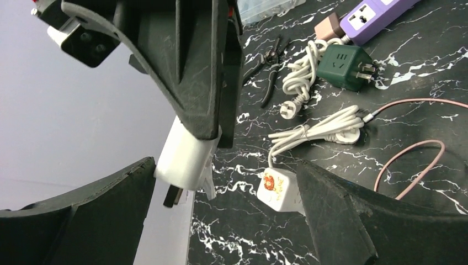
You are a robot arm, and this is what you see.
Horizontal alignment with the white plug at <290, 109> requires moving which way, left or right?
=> right
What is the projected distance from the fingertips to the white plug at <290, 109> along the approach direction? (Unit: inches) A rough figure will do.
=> 9 inches
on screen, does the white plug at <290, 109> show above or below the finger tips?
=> above
